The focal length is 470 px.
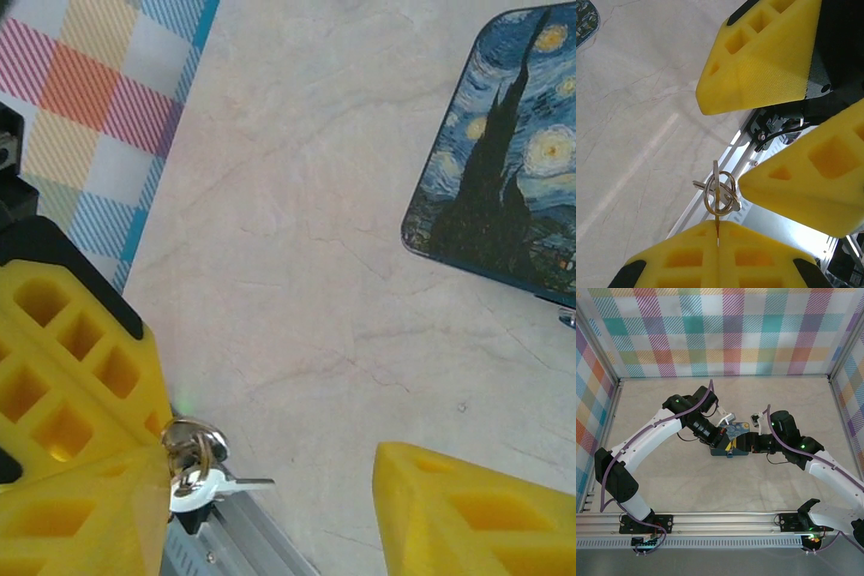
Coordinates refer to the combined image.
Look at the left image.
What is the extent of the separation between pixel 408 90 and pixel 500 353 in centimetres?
21.4

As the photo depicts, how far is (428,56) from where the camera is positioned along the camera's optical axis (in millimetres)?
366

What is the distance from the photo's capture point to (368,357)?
0.35 meters

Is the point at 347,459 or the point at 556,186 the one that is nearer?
the point at 556,186

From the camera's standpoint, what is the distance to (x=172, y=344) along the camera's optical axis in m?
0.55

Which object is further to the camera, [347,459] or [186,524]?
[186,524]

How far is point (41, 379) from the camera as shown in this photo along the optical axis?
0.09 meters

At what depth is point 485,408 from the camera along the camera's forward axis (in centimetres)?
28.6

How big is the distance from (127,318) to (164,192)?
560 millimetres

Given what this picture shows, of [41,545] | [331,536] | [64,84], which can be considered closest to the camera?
[41,545]

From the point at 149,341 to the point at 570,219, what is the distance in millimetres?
180

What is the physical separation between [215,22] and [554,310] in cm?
57.5

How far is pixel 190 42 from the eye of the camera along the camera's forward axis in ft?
2.31

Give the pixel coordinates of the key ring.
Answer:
(193, 461)

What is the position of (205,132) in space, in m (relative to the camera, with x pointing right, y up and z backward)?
(-0.106, 0.197, -0.593)

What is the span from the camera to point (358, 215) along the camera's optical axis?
38.6 centimetres

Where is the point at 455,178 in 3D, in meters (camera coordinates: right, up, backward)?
(0.085, 0.055, -0.245)

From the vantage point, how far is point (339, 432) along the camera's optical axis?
0.36 meters
